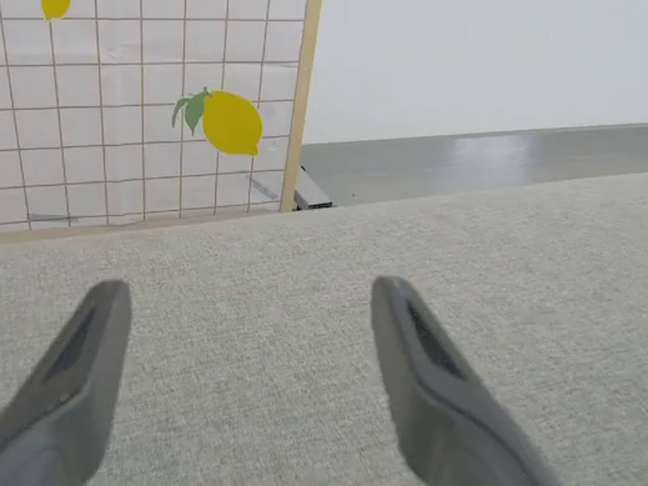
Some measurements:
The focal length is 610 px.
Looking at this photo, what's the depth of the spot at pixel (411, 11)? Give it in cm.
97
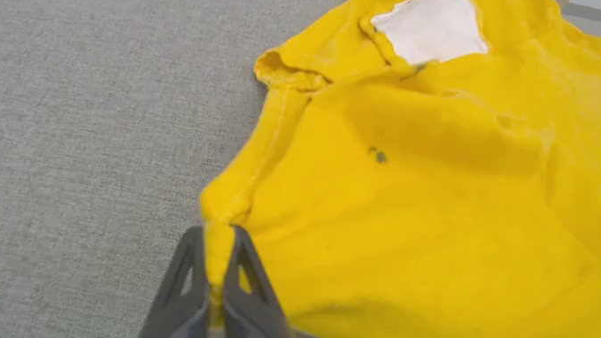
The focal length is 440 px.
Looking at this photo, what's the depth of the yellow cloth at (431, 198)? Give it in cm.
17
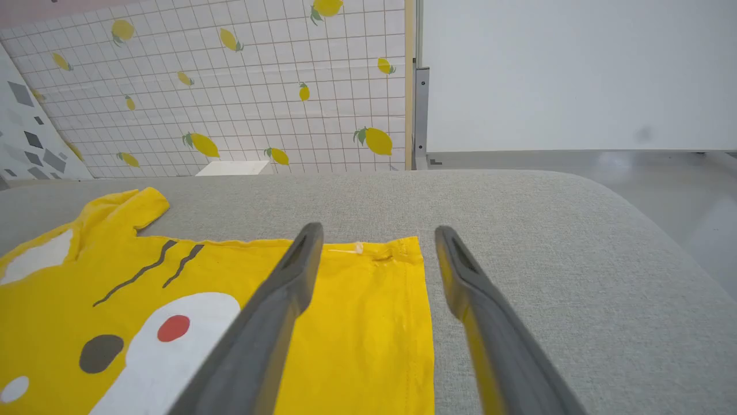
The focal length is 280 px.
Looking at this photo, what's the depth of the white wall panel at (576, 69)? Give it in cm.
83
